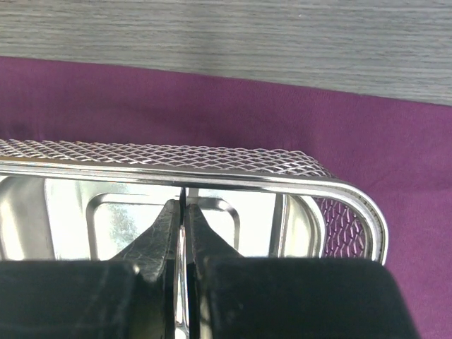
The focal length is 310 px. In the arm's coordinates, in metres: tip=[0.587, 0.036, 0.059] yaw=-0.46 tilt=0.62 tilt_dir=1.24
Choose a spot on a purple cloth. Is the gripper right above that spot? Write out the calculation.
Purple cloth: pixel (407, 148)
Going straight down, the gripper lands at: (188, 189)
Gap right in the picture: about 0.118 m
Gap up in the picture: about 0.027 m
Picture right, in the arm's axes = (cos(yaw), sin(yaw)) = (cos(-0.46), sin(-0.46)) = (0.896, -0.444)
Picture up, in the arm's axes = (-sin(yaw), cos(yaw)) = (0.444, 0.896)
Move = gap right * picture right + gap up * picture up = 0.118 * (0.896, -0.444) + 0.027 * (0.444, 0.896) = (0.118, -0.028) m
Goal = tip + move = (0.587, 0.036) + (0.118, -0.028) = (0.705, 0.008) m
Length of the move = sqrt(0.118^2 + (-0.028)^2) = 0.121 m
Lined up (within 0.02 m)? 0.121 >= 0.02, so no
